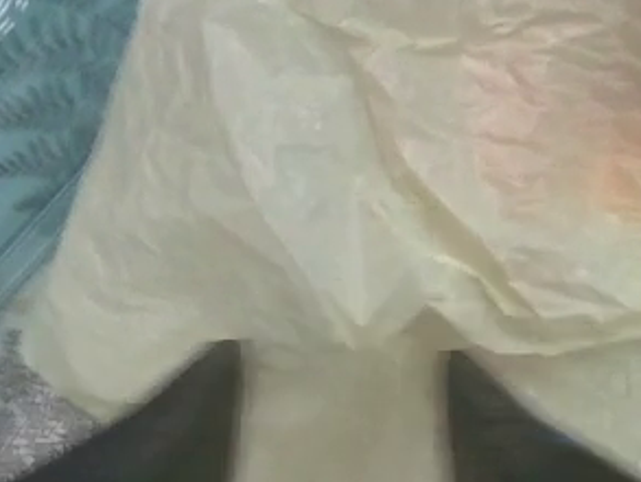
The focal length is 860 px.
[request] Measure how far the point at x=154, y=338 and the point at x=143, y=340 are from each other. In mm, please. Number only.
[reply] 5
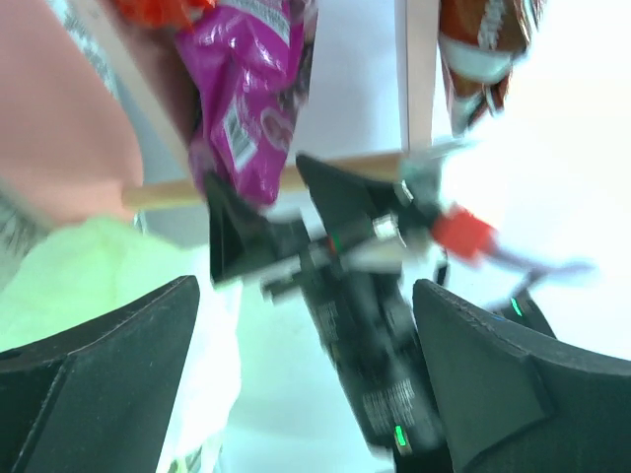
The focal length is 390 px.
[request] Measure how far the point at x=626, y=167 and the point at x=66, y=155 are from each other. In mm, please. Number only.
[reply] 601
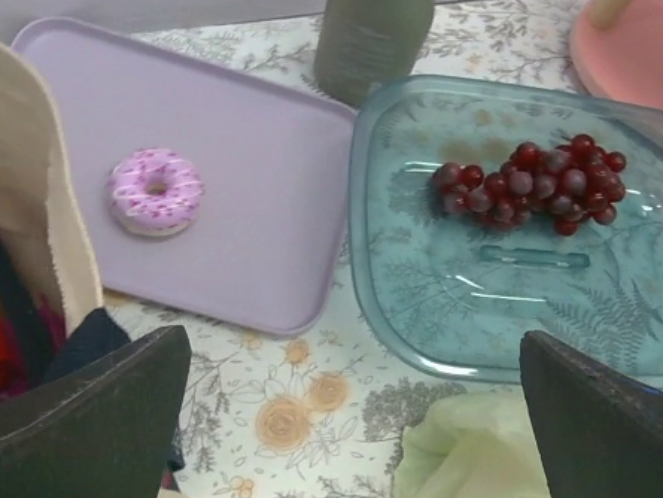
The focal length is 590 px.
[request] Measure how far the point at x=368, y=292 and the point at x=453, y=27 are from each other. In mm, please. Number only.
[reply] 353
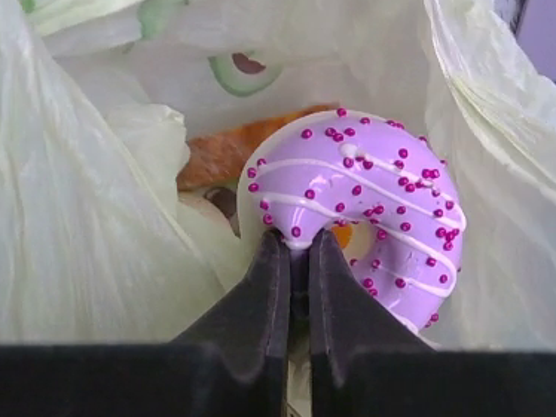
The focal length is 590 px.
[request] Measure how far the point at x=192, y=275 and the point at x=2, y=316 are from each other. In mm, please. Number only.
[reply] 44
